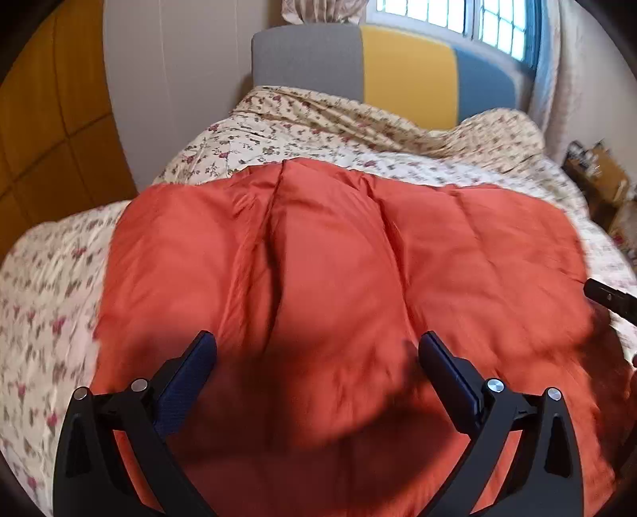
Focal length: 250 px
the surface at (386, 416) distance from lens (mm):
84
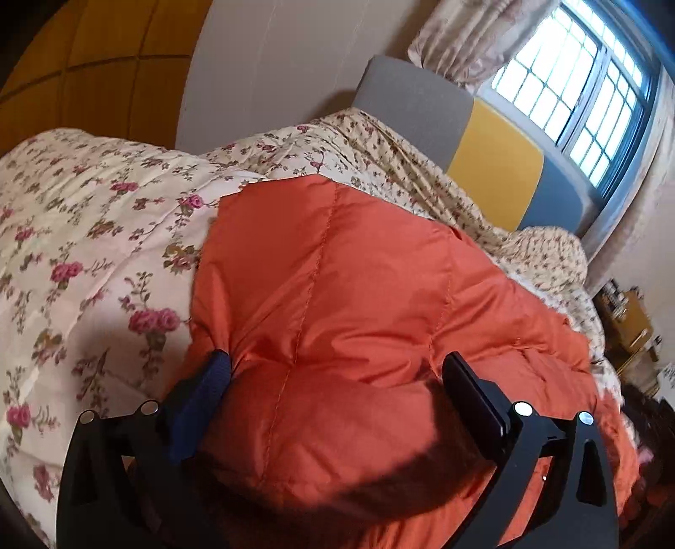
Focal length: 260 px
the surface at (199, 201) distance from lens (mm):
195
